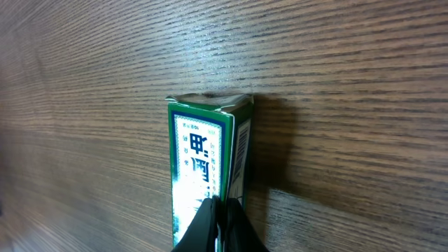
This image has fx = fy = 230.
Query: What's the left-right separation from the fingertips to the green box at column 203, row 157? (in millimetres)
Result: 7 mm left
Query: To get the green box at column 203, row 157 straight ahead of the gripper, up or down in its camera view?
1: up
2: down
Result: 1: up
